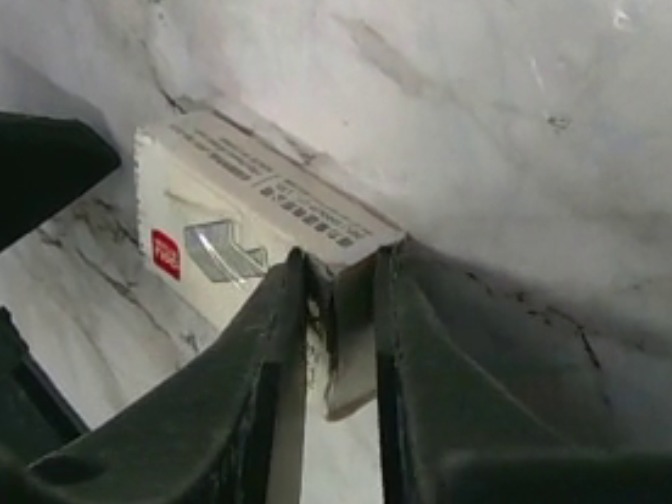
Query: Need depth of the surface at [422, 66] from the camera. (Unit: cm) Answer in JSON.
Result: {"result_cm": 13.1}
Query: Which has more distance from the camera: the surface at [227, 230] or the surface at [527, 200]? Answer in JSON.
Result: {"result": "surface at [227, 230]"}
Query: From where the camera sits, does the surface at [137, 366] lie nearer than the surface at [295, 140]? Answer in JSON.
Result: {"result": false}
